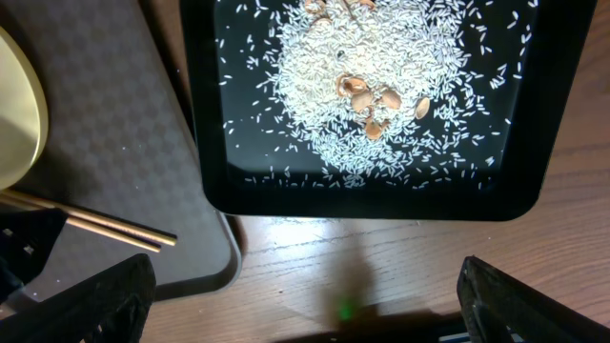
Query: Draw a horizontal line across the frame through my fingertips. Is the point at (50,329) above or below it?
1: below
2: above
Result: 1
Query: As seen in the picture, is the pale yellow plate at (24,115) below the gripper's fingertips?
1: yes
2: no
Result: 2
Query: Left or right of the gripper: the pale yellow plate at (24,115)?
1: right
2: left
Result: 2
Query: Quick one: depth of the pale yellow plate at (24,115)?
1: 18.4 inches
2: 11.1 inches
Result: 2
